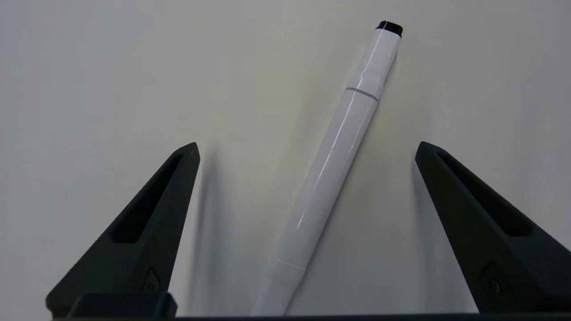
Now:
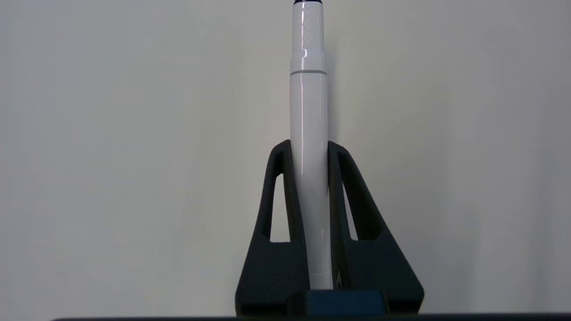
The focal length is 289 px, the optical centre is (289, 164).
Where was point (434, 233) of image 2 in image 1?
[386, 197]
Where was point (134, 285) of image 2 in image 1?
[48, 263]
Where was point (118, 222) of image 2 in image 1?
[29, 191]
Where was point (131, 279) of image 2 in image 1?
[44, 256]
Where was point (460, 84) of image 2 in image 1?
[418, 35]
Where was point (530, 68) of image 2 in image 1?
[491, 18]
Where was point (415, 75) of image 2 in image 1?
[371, 23]
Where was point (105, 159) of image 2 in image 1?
[11, 117]
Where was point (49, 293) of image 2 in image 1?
out of view
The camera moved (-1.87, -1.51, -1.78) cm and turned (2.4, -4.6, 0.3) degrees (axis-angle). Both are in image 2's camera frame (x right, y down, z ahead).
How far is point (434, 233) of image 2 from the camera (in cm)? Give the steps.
In image 1: (386, 197)
Lens distortion: small
Without the rotation = (386, 197) rotated by (-2.4, 4.6, -0.3) degrees = (413, 210)
Shift in y = 210 − 233 = -23 px
Pixels from centre = 210 − 164 = 46 px
Depth = (focal length × move down − pixels from centre × move ahead) / shift = (289 × (-1.51) − 46 × (-1.78)) / (-23) = (-436.39 − (-81.88)) / (-23) = -354.51 / (-23) = 15.4 cm
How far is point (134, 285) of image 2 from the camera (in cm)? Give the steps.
In image 1: (48, 263)
Lens distortion: small
Without the rotation = (48, 263) rotated by (-2.4, 4.6, -0.3) degrees = (82, 271)
Shift in x = 82 − 134 = -52 px
Pixels from centre = 82 − 289 = -207 px
Depth = (focal length × move right − pixels from centre × move ahead) / shift = (289 × (-1.87) − (-207) × (-1.78)) / (-52) = (-540.43 − 368.46) / (-52) = -908.89 / (-52) = 17.5 cm
